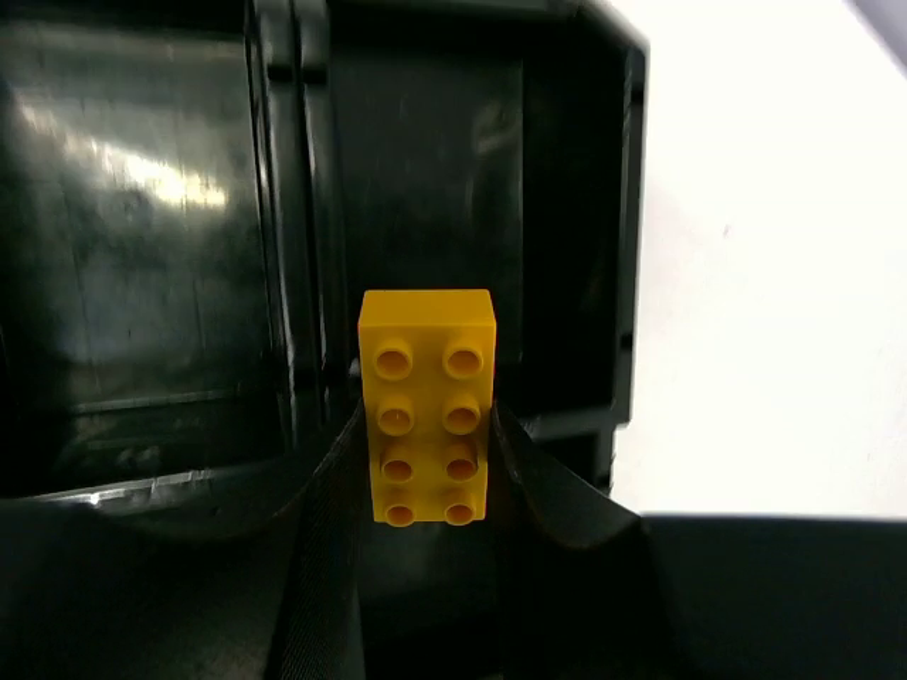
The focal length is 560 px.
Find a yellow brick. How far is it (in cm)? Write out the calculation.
Location: (425, 407)
Endpoints: (366, 408), (491, 408)
Span in pixels = 491 - 366 = 125 px
Physical span ≈ 3.0 cm
Depth = focal length · physical span / span in pixels = 560 · 3.0 / 125 = 13.4 cm
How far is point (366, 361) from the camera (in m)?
0.127
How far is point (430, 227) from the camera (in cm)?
25.7
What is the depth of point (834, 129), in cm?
33.2
